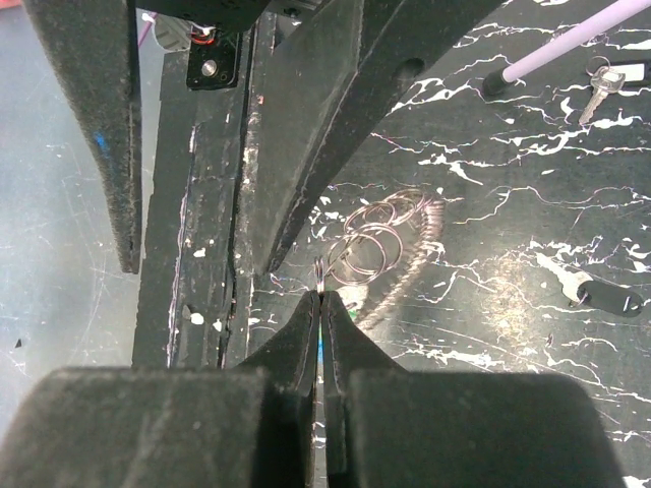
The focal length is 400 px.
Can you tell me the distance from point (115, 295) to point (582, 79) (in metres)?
0.563

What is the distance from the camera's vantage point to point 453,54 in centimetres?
39.9

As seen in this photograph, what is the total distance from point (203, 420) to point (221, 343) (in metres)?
0.446

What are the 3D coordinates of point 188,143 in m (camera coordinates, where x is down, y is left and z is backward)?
(-0.129, 0.170, -0.492)

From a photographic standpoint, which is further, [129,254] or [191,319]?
[191,319]

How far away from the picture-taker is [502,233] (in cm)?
36.6

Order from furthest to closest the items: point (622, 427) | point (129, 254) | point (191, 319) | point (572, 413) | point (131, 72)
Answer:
point (191, 319), point (622, 427), point (129, 254), point (131, 72), point (572, 413)

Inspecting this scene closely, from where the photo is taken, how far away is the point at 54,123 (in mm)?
576

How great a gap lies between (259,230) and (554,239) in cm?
31.3

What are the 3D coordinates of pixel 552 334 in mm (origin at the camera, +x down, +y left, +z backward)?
(76, -198, -344)

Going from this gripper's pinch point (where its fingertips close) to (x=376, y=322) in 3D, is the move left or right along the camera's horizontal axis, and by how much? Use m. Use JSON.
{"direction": "right", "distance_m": 0.052}

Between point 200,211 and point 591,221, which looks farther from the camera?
point 200,211

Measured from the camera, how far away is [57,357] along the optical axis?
52.4 centimetres

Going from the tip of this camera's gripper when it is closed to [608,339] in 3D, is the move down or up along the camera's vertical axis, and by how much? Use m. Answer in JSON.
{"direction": "down", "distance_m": 0.057}

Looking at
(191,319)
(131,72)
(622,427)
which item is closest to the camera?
(131,72)

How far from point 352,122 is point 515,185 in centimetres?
32.1

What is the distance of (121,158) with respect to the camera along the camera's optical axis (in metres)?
0.088

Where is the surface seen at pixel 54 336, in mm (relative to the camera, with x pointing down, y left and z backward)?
(118, 365, -531)

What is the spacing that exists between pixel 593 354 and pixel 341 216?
258 mm

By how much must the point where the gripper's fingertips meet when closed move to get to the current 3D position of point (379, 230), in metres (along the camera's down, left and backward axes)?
(-0.038, -0.056, -0.254)

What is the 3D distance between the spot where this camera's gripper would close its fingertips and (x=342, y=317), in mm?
35

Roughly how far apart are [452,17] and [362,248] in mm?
331

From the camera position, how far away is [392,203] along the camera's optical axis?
40.2 cm

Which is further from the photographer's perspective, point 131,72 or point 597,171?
point 597,171

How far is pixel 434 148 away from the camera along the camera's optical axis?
39.4 centimetres

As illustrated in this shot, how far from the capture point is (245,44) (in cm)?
48.4

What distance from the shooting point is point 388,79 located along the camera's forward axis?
8.8cm
